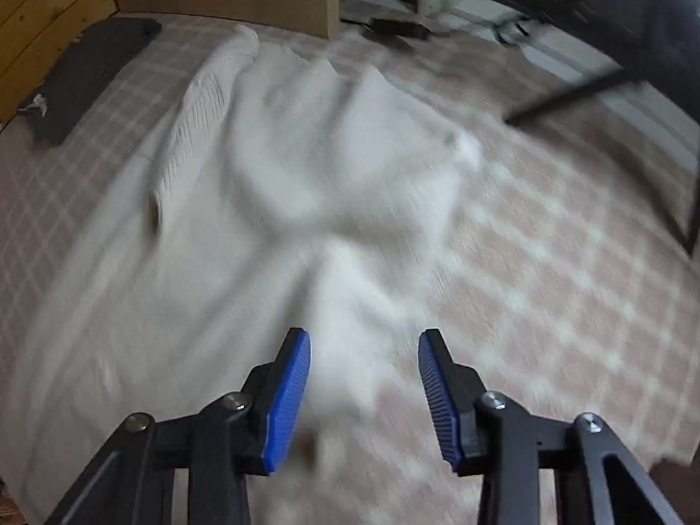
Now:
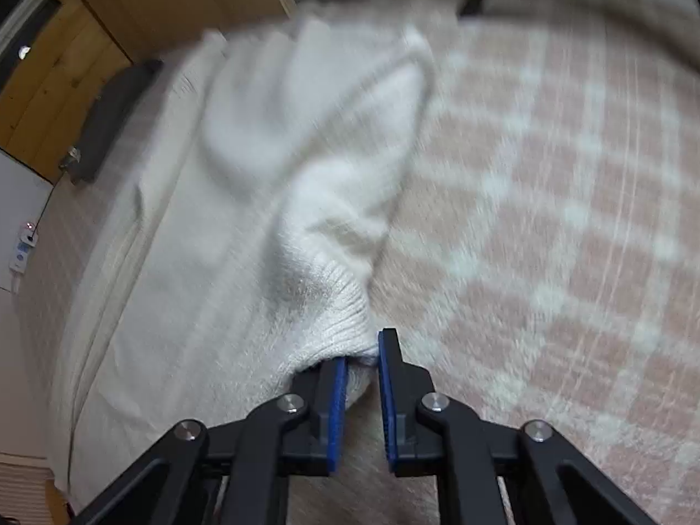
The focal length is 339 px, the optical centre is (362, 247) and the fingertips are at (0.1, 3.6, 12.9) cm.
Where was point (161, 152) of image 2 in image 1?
[183, 163]
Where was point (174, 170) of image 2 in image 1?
[194, 186]
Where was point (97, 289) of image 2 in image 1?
[84, 303]
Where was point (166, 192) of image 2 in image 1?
[183, 211]
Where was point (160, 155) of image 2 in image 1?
[182, 167]
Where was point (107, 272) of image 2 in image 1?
[98, 285]
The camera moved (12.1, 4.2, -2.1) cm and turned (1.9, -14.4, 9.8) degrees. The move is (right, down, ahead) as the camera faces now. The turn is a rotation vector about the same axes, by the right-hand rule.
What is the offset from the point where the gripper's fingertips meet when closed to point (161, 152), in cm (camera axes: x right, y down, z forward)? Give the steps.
In image 1: (183, 163)
Lens distortion: too large to triangulate
Depth by eye ≈ 25.9 cm
Right of the camera ≈ -18.1 cm
Down from the camera ≈ -8.7 cm
From the fingertips = (right, down, depth) - fingertips = (-18.1, -8.7, 25.9) - (0.1, 3.6, 12.9) = (-18.2, -12.3, 13.0) cm
Between the fingers? no
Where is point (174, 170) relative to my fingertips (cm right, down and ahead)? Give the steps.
In image 1: (194, 186)
Lens distortion: too large to triangulate
Depth by eye ≈ 25.3 cm
Right of the camera ≈ -16.1 cm
Down from the camera ≈ -6.7 cm
From the fingertips = (right, down, depth) - fingertips = (-16.1, -6.7, 25.3) - (0.1, 3.6, 12.9) = (-16.2, -10.3, 12.4) cm
Between the fingers? no
